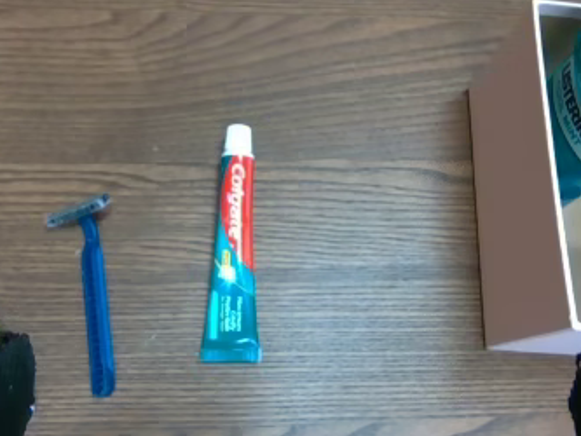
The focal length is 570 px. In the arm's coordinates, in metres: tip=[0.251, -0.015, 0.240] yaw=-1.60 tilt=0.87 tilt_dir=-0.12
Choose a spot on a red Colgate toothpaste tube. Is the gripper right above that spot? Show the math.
Red Colgate toothpaste tube: pixel (231, 340)
Where the gripper would land: (251, 398)
Error right in the image ≈ -0.013 m
Error up in the image ≈ 0.031 m
Image right, in the arm's axes = (cos(yaw), sin(yaw)) = (cos(-1.60), sin(-1.60)) = (-0.029, -1.000)
Image up, in the arm's axes = (-sin(yaw), cos(yaw)) = (1.000, -0.029)
Move = error right × image right + error up × image up = -0.013 × (-0.029, -1.000) + 0.031 × (1.000, -0.029) = (0.031, 0.012) m
Goal = tip + move = (0.251, -0.015) + (0.031, 0.012) = (0.282, -0.003) m
Distance to move = √(0.031² + 0.012²) = 0.033 m
Lined up (within 0.02 m)? 0.033 ≥ 0.02, so no
